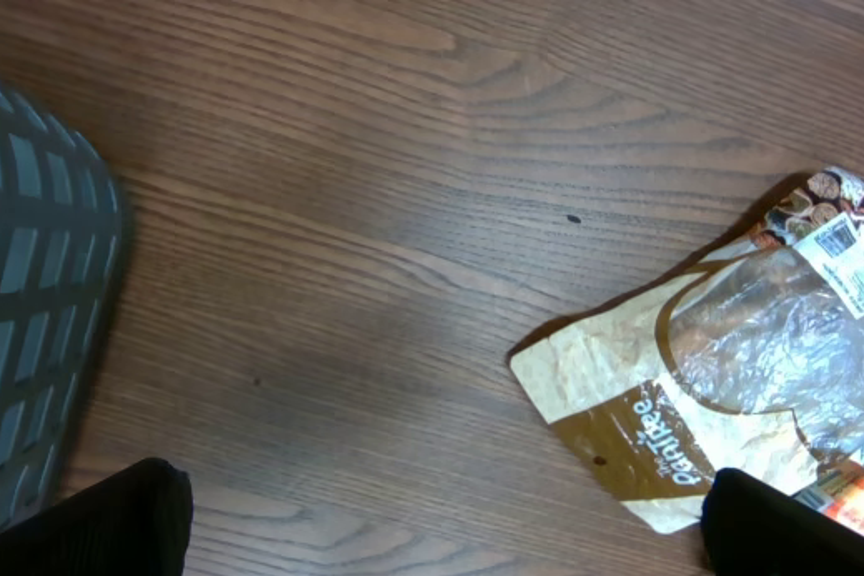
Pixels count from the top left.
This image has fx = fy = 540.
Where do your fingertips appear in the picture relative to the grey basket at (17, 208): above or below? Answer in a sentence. In the picture, the fingertips are below the grey basket at (17, 208).
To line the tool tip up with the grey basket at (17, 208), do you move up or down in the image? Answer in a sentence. Aiming the end effector at the grey basket at (17, 208) requires, in the camera image, a move up.
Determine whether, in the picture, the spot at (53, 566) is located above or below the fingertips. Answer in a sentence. The spot at (53, 566) appears below the fingertips in the picture.
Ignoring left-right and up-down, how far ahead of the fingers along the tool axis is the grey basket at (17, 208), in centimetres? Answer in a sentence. The axial distance from the jaws to the grey basket at (17, 208) is 11cm.
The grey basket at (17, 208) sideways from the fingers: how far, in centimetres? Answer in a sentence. Centering the tool tip on the grey basket at (17, 208) calls for a sideways translation of 14cm to the left.
